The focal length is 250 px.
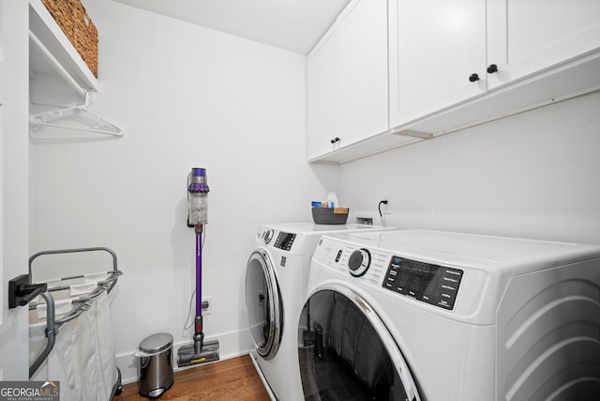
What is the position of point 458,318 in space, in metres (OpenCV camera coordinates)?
(0.31, 0.23, 0.48)

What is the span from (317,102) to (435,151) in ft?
3.19

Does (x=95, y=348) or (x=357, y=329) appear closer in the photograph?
(x=357, y=329)

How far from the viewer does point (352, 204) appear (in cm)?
205

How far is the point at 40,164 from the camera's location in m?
1.43

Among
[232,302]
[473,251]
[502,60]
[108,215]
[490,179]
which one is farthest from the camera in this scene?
[232,302]

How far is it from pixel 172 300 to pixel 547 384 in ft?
6.08

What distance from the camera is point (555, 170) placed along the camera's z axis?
93cm

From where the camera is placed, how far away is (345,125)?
160cm

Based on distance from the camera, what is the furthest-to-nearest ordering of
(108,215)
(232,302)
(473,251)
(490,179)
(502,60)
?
1. (232,302)
2. (108,215)
3. (490,179)
4. (502,60)
5. (473,251)

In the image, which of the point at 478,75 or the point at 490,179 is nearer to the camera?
the point at 478,75

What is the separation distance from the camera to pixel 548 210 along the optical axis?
0.95 m

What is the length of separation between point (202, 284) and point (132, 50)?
1659 mm

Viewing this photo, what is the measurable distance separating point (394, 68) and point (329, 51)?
73cm

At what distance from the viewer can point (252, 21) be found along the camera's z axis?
1750 mm

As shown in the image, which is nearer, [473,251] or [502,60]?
[473,251]

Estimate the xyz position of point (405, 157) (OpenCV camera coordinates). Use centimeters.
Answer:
(67, -27, 156)

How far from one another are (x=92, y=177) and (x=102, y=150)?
182 mm

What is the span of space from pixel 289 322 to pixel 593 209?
1.21 meters

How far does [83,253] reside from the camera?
1.50 m

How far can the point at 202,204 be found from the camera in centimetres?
159

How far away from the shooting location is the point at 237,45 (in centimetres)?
193

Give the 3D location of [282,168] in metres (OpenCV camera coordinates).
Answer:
(-0.14, -0.27, 2.05)
